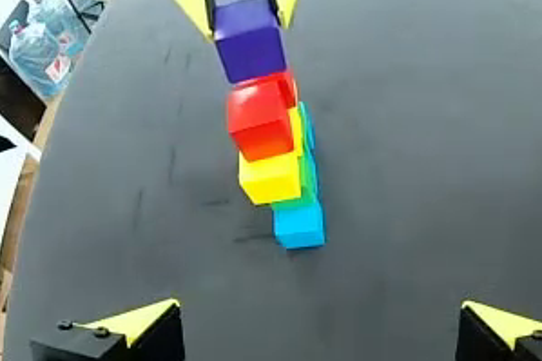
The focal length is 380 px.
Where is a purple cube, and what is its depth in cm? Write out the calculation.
Position in the image: (251, 49)
Edge pixels: (215, 47), (279, 31)
Span in pixels = sqrt((279 - 215)^2 + (47 - 31)^2) = 66 px
True span: about 3.1 cm
Depth = focal length * true span / span in pixels = 380 * 3.1 / 66 = 17.8 cm
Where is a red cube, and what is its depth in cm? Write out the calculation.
Position in the image: (258, 124)
Edge pixels: (227, 128), (287, 111)
Span in pixels = sqrt((287 - 227)^2 + (128 - 111)^2) = 62 px
True span: about 3.3 cm
Depth = focal length * true span / span in pixels = 380 * 3.3 / 62 = 20.2 cm
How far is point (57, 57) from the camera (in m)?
1.687
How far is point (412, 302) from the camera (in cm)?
24.9
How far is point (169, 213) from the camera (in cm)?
32.2
